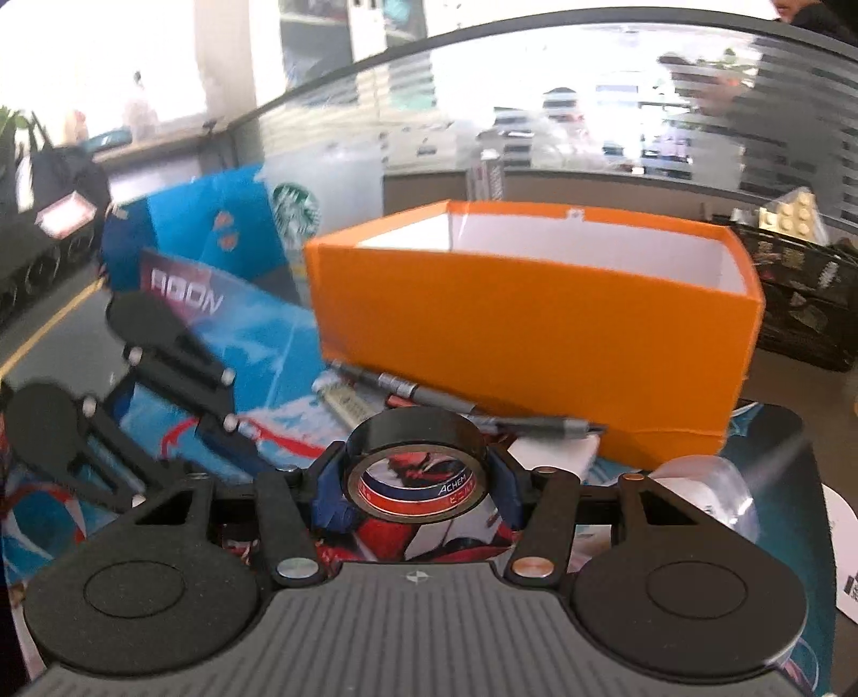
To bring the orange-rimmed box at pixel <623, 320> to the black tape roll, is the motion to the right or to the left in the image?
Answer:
left
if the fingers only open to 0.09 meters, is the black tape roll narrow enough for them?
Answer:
yes
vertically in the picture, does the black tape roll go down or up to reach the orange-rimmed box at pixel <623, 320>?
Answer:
up
